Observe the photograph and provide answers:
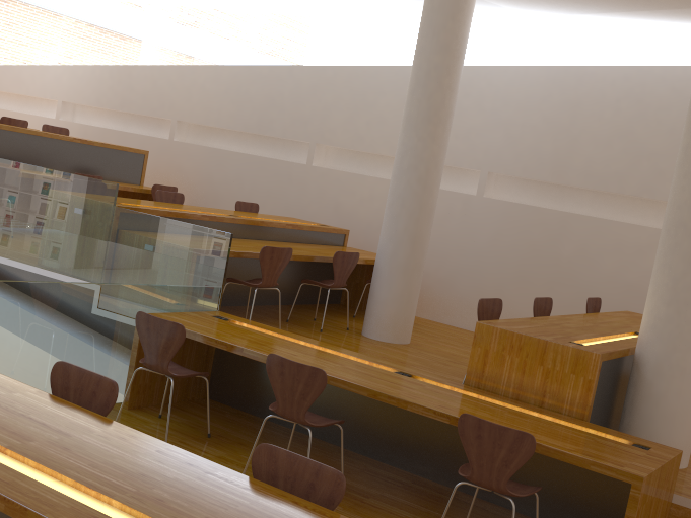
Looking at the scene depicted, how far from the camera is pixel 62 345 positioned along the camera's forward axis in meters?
5.33

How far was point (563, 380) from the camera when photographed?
4.92 meters

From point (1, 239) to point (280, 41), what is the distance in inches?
186

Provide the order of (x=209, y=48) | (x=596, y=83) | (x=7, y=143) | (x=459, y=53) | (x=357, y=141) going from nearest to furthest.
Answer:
(x=459, y=53) < (x=596, y=83) < (x=7, y=143) < (x=357, y=141) < (x=209, y=48)

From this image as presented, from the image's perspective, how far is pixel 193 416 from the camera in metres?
5.76

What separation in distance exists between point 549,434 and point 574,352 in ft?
2.20

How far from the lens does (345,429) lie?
563 cm

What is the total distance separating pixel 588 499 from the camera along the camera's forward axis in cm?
477

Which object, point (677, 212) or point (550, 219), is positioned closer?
point (677, 212)

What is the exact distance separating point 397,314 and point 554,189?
8.15ft

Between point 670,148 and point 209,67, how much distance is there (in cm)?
577

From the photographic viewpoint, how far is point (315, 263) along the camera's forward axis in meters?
8.96

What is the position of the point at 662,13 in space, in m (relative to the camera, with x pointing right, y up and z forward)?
(2.76, 2.14, 7.76)

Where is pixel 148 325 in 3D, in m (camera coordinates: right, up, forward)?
(-1.12, -0.38, 5.17)

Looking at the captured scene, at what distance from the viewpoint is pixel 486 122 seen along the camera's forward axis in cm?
920

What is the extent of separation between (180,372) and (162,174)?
6.74 m

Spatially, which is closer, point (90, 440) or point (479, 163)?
point (90, 440)

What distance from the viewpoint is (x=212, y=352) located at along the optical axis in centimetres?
621

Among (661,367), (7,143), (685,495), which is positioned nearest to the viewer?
(685,495)

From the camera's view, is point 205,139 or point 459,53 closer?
point 459,53

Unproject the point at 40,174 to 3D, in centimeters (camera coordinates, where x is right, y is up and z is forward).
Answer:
(-236, 65, 711)

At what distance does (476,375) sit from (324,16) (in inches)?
253

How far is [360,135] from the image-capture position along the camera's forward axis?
10.0m
